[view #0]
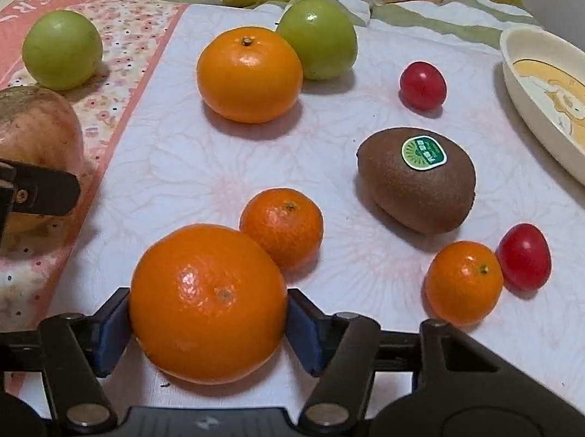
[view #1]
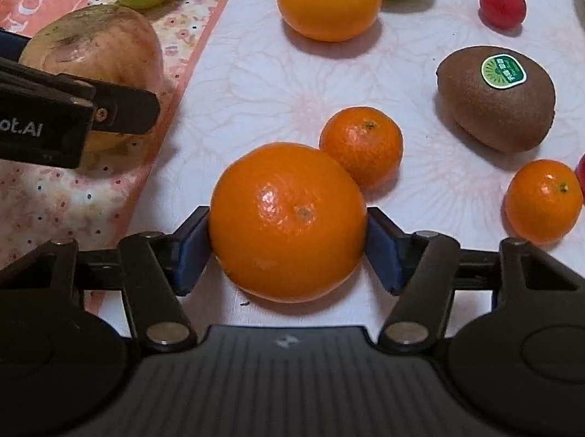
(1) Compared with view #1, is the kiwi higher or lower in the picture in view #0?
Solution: lower
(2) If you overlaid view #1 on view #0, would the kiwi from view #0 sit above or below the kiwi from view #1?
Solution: below
